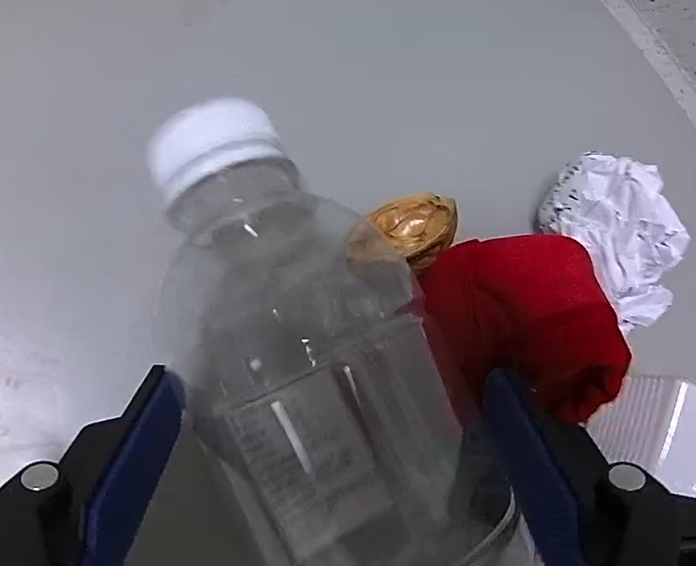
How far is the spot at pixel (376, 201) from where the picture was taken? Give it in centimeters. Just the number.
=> 17.2
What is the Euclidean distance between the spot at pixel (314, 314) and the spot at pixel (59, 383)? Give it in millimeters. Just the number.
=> 79
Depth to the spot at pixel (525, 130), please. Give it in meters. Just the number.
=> 0.204
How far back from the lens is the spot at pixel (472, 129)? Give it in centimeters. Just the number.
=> 19.4
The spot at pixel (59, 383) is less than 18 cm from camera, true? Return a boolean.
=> true
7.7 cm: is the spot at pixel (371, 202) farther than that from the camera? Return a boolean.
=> true
